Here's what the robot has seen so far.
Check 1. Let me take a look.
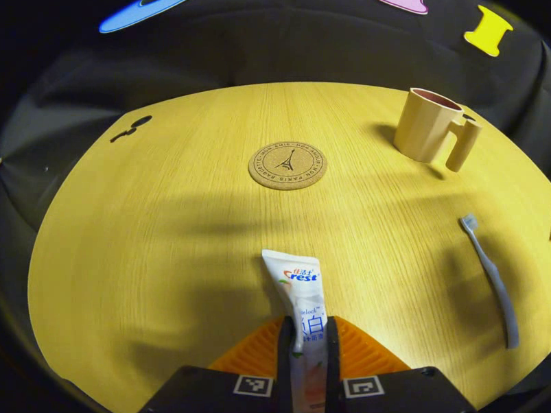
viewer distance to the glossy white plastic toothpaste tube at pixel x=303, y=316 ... 4.5 in
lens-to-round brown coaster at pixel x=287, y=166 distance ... 9.9 in
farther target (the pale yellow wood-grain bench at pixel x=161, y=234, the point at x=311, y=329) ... The pale yellow wood-grain bench at pixel x=161, y=234
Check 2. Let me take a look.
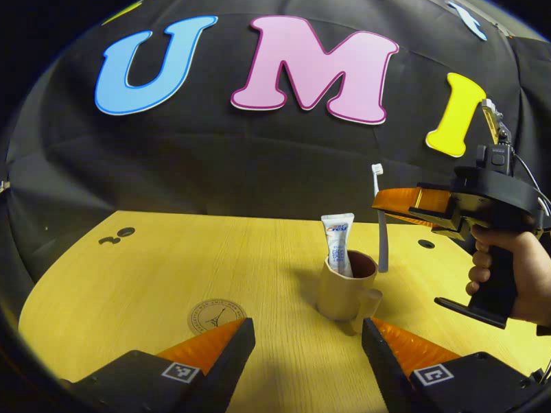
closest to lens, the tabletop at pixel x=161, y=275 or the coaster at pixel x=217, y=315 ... The coaster
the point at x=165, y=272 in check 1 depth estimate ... 6.8 in
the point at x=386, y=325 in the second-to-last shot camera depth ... 5.1 in
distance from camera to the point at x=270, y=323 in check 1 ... 4.7 in
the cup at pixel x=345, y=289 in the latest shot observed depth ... 10.3 in
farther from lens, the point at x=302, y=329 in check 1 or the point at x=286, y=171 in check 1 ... The point at x=286, y=171 in check 1
